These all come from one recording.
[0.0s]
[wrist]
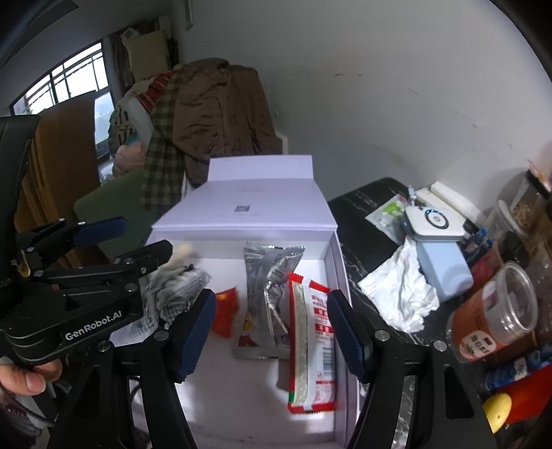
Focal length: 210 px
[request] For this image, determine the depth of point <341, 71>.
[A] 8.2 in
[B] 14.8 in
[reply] [B]
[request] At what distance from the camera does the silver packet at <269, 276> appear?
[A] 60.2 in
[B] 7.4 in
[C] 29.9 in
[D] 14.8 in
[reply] [B]
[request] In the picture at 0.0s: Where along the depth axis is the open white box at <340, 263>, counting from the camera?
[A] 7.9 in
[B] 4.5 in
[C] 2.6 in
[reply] [A]
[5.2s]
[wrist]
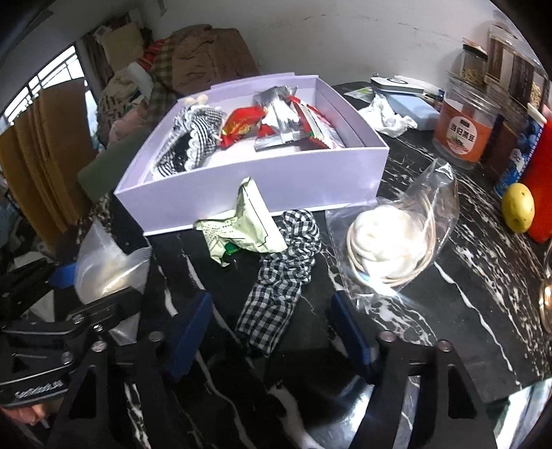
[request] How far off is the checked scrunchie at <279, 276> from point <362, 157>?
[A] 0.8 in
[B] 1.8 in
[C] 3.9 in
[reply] [C]
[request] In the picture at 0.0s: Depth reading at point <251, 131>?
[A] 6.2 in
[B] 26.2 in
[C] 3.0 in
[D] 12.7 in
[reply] [B]
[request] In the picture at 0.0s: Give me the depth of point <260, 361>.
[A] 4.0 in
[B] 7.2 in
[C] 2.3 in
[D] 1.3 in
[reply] [B]
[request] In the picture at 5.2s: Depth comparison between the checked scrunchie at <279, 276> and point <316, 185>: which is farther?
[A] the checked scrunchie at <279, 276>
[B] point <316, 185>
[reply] [B]
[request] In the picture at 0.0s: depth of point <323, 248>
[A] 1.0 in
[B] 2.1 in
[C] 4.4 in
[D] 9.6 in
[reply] [D]
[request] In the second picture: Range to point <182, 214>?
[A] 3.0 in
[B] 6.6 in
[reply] [B]
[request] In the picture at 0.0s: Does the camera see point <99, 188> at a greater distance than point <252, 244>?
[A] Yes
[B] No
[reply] [A]
